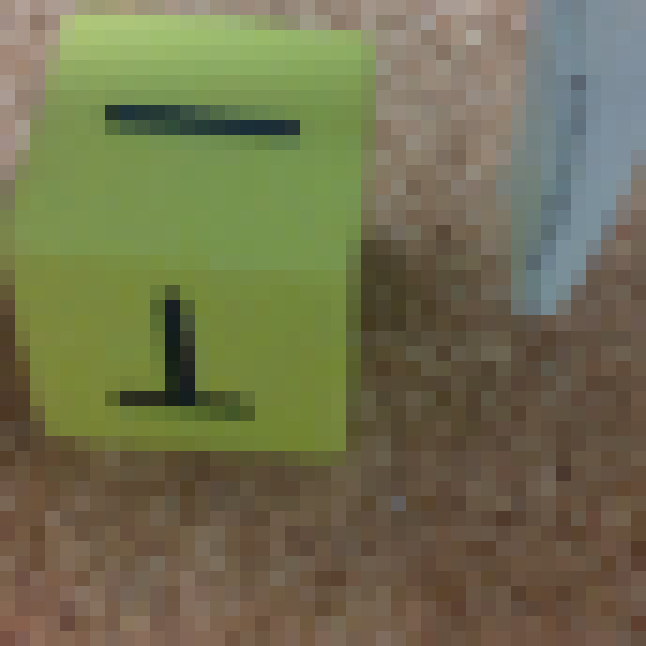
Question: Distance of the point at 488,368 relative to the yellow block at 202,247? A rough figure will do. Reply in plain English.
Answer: ~52 mm

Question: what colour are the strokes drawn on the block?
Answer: black

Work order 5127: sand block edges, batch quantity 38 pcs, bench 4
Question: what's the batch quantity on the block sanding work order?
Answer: 38 pcs

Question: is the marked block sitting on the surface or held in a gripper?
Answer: sitting on the surface

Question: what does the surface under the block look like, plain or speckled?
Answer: speckled brown

